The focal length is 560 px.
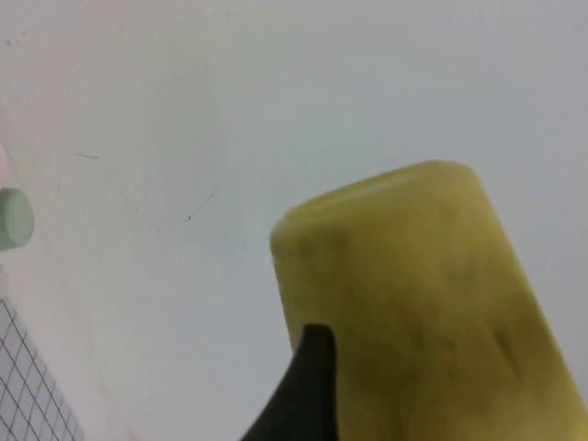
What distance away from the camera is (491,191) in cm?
65.7

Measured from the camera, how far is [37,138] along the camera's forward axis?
2.225 feet

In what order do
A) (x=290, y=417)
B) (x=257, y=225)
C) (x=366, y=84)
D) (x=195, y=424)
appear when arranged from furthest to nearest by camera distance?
1. (x=195, y=424)
2. (x=257, y=225)
3. (x=366, y=84)
4. (x=290, y=417)

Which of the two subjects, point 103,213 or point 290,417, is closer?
point 290,417

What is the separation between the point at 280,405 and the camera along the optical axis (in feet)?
0.272

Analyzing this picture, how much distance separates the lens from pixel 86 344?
3.037 feet

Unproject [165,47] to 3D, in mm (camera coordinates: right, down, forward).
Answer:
(-138, -190, 597)

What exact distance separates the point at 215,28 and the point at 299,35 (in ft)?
0.287

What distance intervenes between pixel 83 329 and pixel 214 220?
335mm

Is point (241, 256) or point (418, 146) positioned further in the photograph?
point (241, 256)

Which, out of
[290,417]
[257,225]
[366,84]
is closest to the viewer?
[290,417]

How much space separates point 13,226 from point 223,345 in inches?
17.65

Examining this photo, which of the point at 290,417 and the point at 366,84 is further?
the point at 366,84

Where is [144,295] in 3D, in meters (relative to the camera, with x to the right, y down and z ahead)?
(-0.228, 0.104, 0.843)

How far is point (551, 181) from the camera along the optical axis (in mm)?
641

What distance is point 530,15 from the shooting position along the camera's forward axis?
1.760ft

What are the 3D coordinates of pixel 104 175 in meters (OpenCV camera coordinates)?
(-0.242, -0.065, 0.709)

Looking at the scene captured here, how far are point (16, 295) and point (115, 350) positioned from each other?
177mm

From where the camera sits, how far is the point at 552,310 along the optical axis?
75.2 centimetres

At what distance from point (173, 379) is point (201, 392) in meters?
0.056

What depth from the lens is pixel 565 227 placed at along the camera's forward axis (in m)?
0.676

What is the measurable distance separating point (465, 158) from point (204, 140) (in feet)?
0.991

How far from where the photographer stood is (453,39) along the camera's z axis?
1.830 ft
